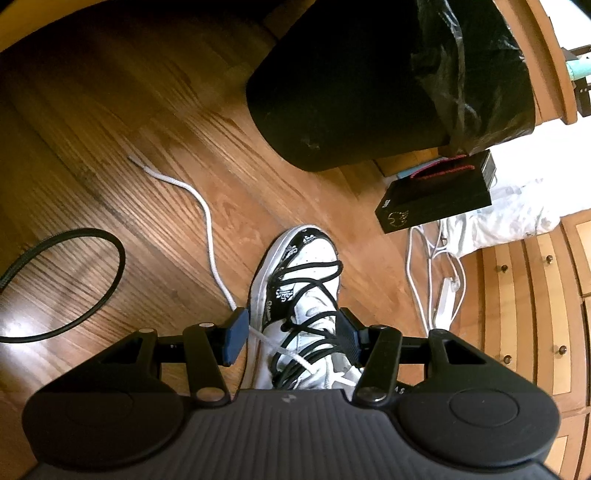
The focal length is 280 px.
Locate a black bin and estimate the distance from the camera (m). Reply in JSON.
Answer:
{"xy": [350, 92], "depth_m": 0.226}

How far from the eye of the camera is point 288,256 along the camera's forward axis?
26.1 cm

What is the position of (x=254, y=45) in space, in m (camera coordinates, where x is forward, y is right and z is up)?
(0.351, -0.058, 0.323)

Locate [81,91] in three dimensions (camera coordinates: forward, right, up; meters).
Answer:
(0.168, -0.193, 0.146)

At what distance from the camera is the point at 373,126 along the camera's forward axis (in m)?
0.252

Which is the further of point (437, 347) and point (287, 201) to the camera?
point (287, 201)

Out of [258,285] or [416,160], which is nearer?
[258,285]

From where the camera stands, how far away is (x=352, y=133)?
0.271 m

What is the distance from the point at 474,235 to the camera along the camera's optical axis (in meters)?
0.766

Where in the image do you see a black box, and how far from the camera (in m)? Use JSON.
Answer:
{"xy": [436, 199], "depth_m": 0.414}

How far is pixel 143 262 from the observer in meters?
0.201

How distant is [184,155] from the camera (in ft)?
0.800

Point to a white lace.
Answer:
(207, 221)

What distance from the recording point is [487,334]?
75.4 cm

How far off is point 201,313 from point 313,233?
0.133 metres

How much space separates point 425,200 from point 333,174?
164 millimetres

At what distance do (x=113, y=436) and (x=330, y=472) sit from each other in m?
0.046

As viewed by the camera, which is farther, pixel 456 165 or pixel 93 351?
pixel 456 165

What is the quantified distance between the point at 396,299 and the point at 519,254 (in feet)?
2.494

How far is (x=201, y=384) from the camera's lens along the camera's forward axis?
6.4 cm
